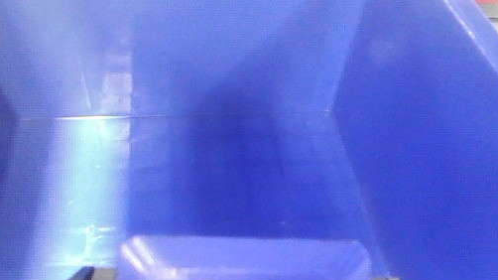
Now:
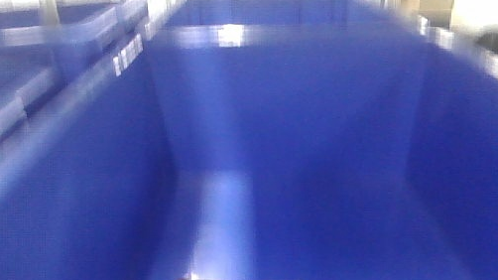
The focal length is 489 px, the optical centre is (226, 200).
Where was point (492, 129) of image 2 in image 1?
[460, 141]
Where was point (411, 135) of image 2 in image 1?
[341, 66]
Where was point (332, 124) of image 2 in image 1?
[235, 51]
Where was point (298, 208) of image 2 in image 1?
[186, 184]
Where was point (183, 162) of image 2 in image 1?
[19, 101]
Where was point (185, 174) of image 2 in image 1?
[25, 118]
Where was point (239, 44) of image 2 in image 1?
out of view
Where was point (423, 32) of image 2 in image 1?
out of view
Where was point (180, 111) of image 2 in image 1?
out of view
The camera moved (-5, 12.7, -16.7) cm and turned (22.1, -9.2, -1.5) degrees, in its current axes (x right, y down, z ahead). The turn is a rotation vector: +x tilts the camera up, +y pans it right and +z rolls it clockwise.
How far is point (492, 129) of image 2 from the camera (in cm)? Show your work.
In image 1: (460, 141)
Lens distortion: small
With the camera's turn undone = (460, 141) rotated by (-22.1, 9.2, 1.5) degrees = (575, 345)
Disparity in y = 345 - 129 = 216 px
Pixels from centre = 345 - 200 = 145 px
Depth = (focal length * move down - pixels from centre * move ahead) / disparity = (489 * 12.7 - 145 * (-16.7)) / 216 = (6210.3 - (-2421.5)) / 216 = 8631.8 / 216 = 40.0 cm
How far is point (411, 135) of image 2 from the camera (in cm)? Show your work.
In image 1: (341, 66)
Lens distortion: small
With the camera's turn undone = (341, 66) rotated by (-22.1, 9.2, 1.5) degrees = (425, 261)
Disparity in y = 261 - 135 = 126 px
Pixels from centre = 261 - 200 = 61 px
Depth = (focal length * move down - pixels from centre * move ahead) / disparity = (489 * 12.7 - 61 * (-16.7)) / 126 = (6210.3 - (-1018.7)) / 126 = 7229 / 126 = 57.4 cm
